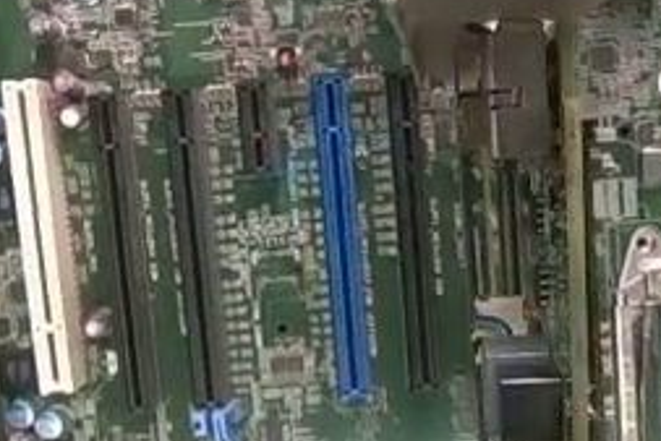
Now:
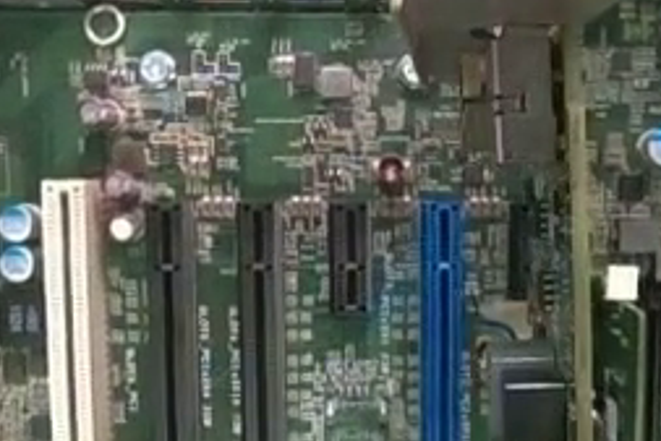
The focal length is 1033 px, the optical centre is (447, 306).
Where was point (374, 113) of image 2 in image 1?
[268, 11]
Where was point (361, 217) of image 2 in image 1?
[263, 95]
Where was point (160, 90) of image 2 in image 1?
[93, 5]
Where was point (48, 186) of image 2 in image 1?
[7, 86]
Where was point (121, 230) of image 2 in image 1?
[70, 119]
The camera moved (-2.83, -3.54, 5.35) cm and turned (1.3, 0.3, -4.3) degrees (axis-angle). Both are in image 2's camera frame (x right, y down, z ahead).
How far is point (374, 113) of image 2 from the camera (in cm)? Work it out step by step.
Same point in image 1: (268, 11)
Lens distortion: small
With the camera's turn undone = (268, 11) rotated by (-1.3, -0.3, 4.3) degrees = (285, 23)
Shift in y = 23 − 113 = -90 px
Pixels from centre = 23 − 306 = -283 px
Depth = (focal length × move down − pixels from centre × move ahead) / shift = (1033 × (-3.54) − (-283) × 5.35) / (-90) = (-3656.82 − (-1514.05)) / (-90) = -2142.77 / (-90) = 23.8 cm
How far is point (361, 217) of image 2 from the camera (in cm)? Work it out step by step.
Same point in image 1: (263, 95)
Lens distortion: small
With the camera's turn undone = (263, 95) rotated by (-1.3, -0.3, 4.3) degrees = (274, 106)
Shift in y = 106 − 217 = -111 px
Pixels from centre = 106 − 306 = -200 px
Depth = (focal length × move down − pixels from centre × move ahead) / shift = (1033 × (-3.54) − (-200) × 5.35) / (-111) = (-3656.82 − (-1070)) / (-111) = -2586.82 / (-111) = 23.3 cm
